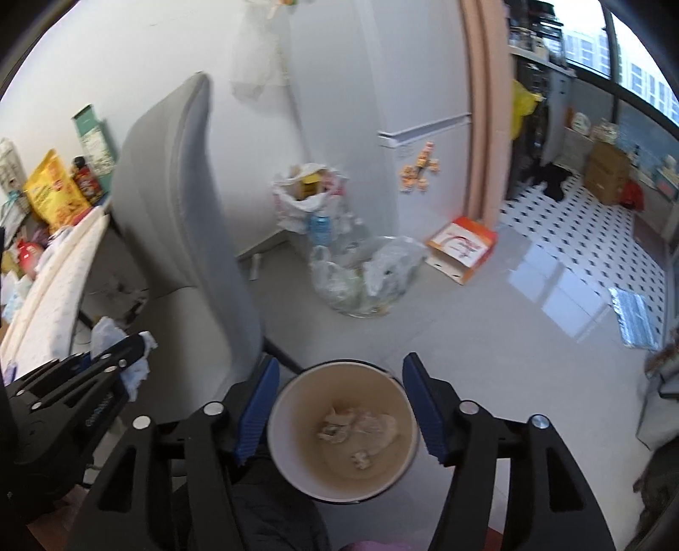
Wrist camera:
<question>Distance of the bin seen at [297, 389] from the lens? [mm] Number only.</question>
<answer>433</answer>
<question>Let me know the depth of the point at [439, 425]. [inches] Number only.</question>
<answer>3</answer>
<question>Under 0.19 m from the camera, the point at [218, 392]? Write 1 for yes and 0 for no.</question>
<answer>0</answer>
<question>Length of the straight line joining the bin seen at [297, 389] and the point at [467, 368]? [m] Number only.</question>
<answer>0.60</answer>
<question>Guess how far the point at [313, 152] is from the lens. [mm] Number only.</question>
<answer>1011</answer>
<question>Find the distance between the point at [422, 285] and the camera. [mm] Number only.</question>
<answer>1004</answer>
